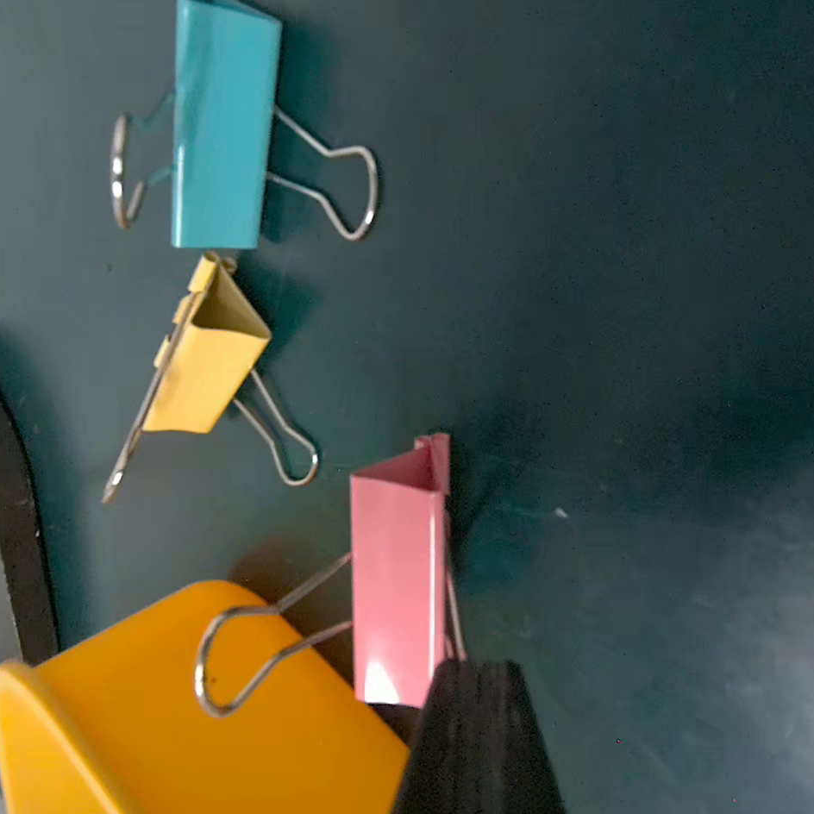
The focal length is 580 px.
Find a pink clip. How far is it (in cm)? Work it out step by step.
Pixel: (398, 492)
Edges: (400, 455), (400, 704)
Size in pixels = 704 - 455 = 249 px
Actual size ~ 5.1 cm
Distance from the camera = focal length * actual size / size in pixels = 580 * 5.1 / 249 = 11.9 cm
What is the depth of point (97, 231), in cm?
20.2
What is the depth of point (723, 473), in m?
0.103
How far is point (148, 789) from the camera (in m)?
0.134
